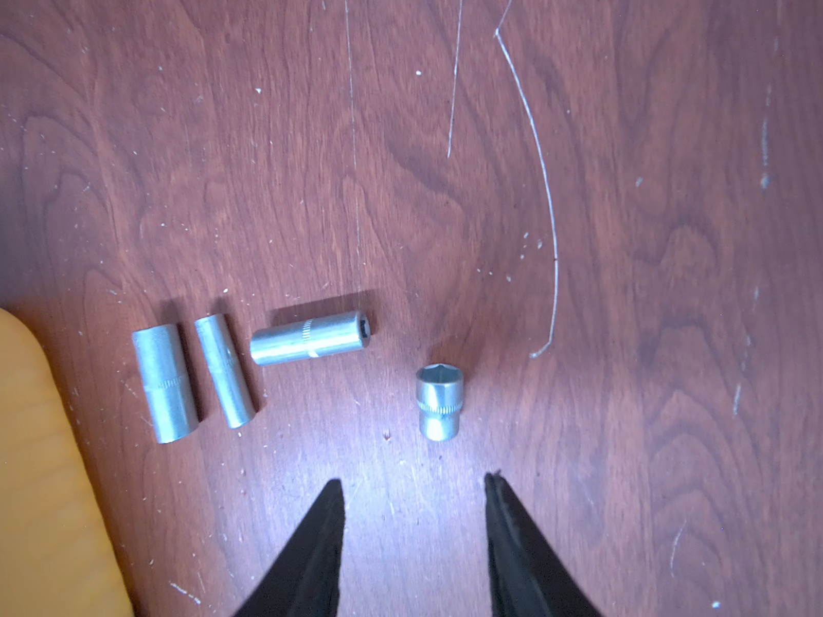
find the forward offset of the short socket at (439, 409) from the fingertips along the gripper's pointing direction
[A] 1.1 cm [B] 0.6 cm [C] 3.4 cm [D] 1.9 cm
C
I need to point straight at the short socket at (439, 409). How much left/right, how much up/down?
Right: 0.5 cm, up: 0.0 cm.
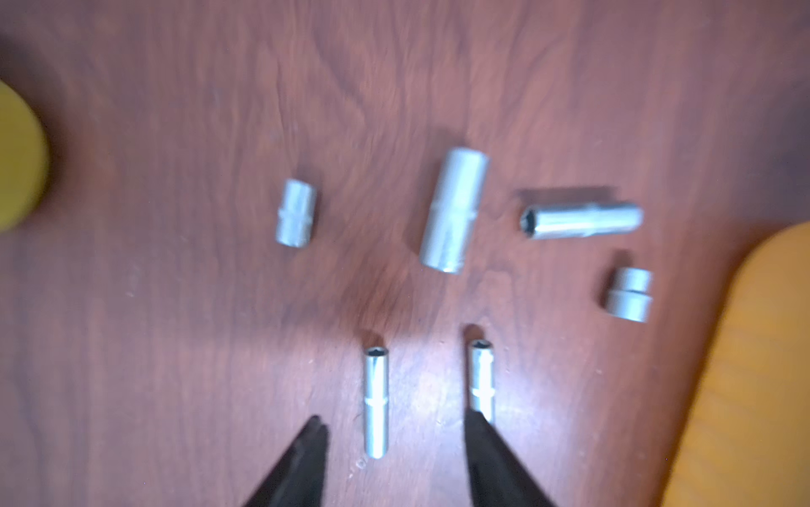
find the forward offset of the slim socket at (376, 401) from the fingertips along the gripper's pointing direction
[A] 2.8 cm [B] 6.0 cm
A
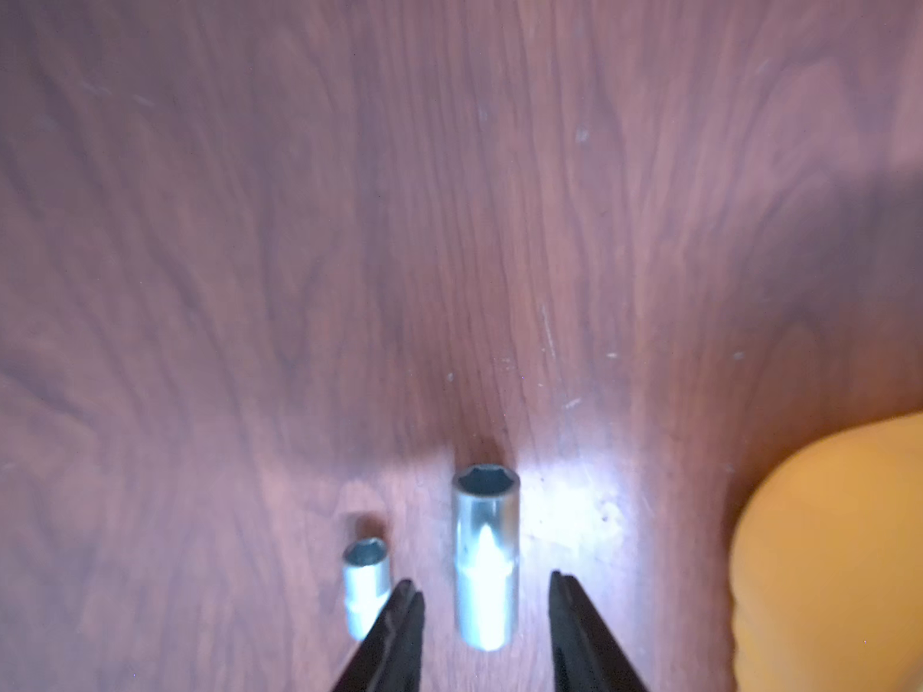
find the forward offset of the shorter socket at (366, 581) from the fingertips along the gripper's pointing direction
1.6 cm.
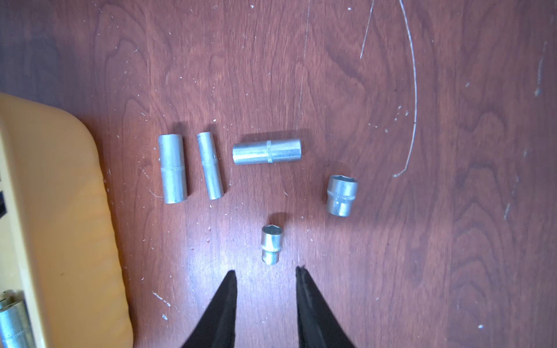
find the forward offset of the stubby socket at (342, 195) from the fingertips along the gripper's pointing direction
[A] 2.0 cm [B] 4.3 cm [C] 0.9 cm
B
